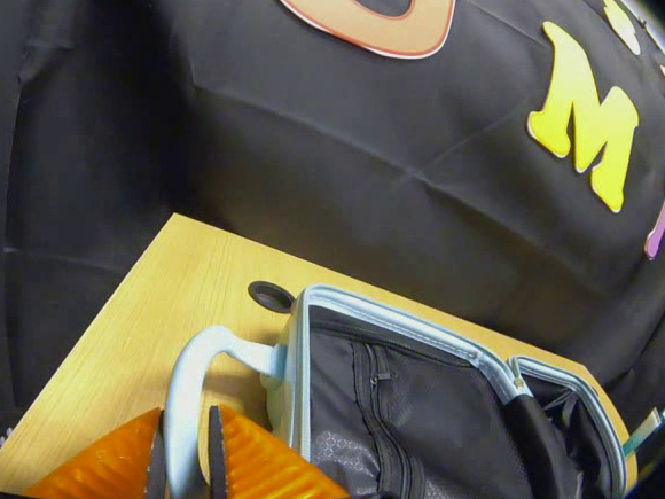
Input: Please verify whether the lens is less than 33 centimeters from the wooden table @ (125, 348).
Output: Yes
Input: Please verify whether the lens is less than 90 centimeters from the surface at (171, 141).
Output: Yes
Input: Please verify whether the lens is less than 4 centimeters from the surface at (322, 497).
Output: No
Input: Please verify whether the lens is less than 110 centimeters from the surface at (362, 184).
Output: Yes
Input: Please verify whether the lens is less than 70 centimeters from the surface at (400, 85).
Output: Yes
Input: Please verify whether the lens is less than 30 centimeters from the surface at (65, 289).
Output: No
